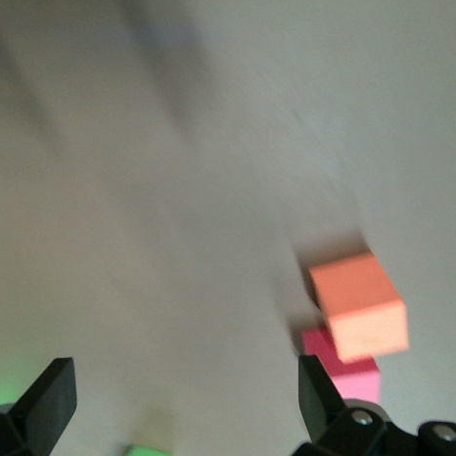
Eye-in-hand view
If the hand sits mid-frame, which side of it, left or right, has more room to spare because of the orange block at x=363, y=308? left
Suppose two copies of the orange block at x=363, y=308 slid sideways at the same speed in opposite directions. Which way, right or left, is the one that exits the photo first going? right
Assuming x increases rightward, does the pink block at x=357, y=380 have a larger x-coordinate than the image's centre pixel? yes
